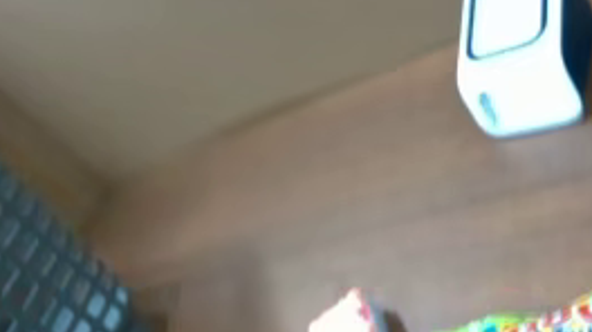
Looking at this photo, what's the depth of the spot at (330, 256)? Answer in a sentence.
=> Relative to the camera, the spot at (330, 256) sits at a depth of 63.3 centimeters.
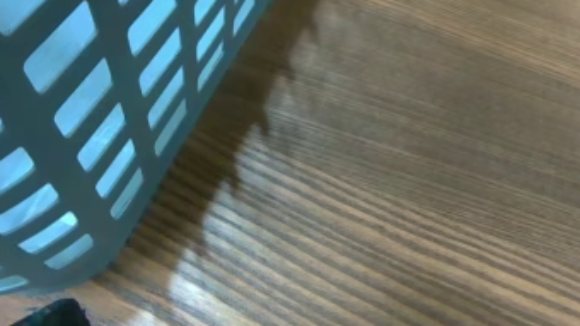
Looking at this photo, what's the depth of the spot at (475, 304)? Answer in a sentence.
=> Relative to the camera, the spot at (475, 304) sits at a depth of 25.6 centimeters.
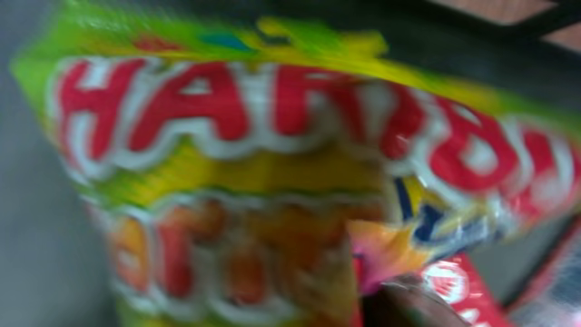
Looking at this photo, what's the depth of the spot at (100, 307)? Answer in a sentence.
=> Relative to the camera, the spot at (100, 307) sits at a depth of 9.8 centimeters.
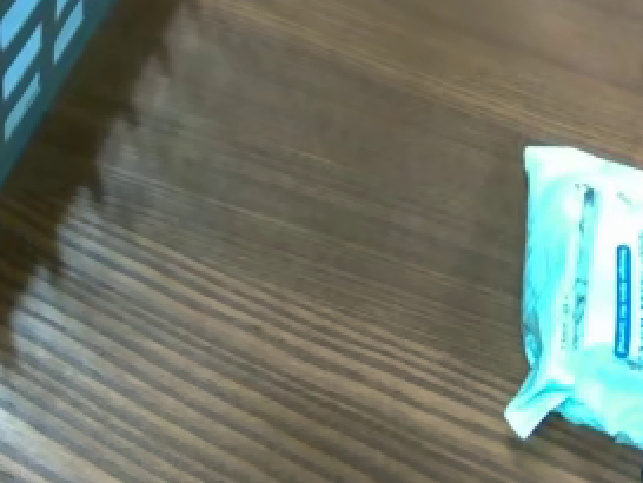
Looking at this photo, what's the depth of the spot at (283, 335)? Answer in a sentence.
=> Relative to the camera, the spot at (283, 335) sits at a depth of 28.0 centimeters.
